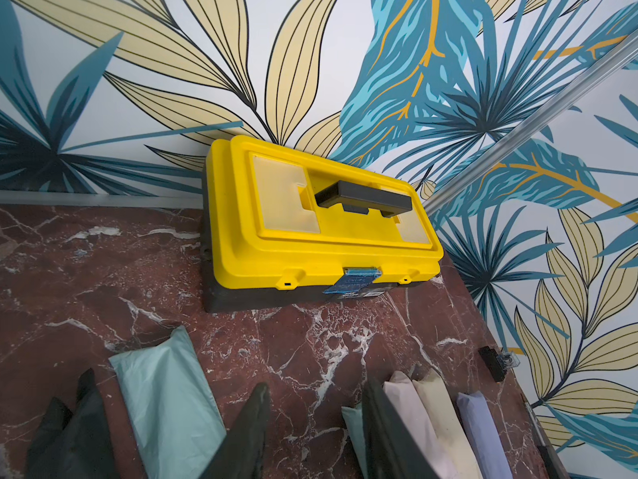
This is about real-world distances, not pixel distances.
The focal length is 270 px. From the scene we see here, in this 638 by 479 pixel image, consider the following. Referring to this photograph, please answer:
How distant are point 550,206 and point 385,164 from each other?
428 mm

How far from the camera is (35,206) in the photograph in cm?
32.4

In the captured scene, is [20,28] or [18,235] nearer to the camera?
[20,28]

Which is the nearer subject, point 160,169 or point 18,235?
point 18,235

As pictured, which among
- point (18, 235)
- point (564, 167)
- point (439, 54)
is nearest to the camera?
point (18, 235)

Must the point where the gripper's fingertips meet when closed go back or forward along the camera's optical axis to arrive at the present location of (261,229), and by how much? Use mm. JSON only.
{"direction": "forward", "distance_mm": 168}

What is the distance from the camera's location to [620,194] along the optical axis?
573mm

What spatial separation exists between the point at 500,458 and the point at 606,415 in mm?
339

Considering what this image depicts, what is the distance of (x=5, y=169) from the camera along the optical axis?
1.021 feet

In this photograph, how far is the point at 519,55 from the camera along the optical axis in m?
0.49

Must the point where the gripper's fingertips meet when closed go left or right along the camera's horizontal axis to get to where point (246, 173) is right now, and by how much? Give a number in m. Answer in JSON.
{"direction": "left", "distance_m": 0.080}

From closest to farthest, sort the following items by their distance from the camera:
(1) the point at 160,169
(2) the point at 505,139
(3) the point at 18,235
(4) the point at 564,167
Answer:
(3) the point at 18,235 → (1) the point at 160,169 → (4) the point at 564,167 → (2) the point at 505,139

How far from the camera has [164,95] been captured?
1.027 feet

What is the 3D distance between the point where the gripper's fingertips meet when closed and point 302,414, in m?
0.33

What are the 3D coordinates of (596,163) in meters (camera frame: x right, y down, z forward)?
(0.618, -0.160, 0.600)

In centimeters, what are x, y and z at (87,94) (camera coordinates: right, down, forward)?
(-24.7, -14.5, 28.2)

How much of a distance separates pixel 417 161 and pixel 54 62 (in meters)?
0.64

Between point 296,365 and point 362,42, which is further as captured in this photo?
point 296,365

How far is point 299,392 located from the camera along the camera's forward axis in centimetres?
38.6

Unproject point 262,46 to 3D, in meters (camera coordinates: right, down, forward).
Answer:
(-0.067, -0.212, 0.313)

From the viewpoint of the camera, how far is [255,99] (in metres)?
0.36

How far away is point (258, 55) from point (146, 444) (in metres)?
0.42

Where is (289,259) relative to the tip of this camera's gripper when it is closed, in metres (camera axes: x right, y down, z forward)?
(-0.030, -0.031, 0.181)

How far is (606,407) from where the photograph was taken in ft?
1.98

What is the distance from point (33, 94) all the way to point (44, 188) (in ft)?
0.45

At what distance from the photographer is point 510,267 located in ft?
2.41

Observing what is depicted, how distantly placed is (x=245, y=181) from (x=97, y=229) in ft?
0.75
